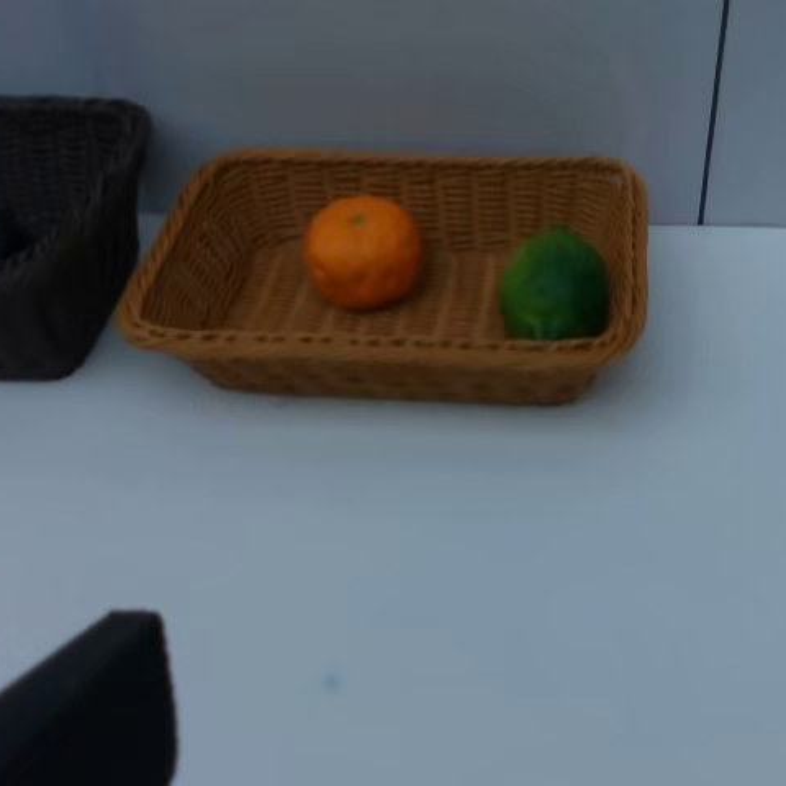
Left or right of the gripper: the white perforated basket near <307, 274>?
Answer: I don't see any white perforated basket in this image.
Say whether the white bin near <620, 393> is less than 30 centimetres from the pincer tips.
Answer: I can't spot any white bin.
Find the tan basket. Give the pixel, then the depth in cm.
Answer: <390, 367>, 54.0 centimetres
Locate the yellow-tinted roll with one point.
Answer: I can't spot any yellow-tinted roll.
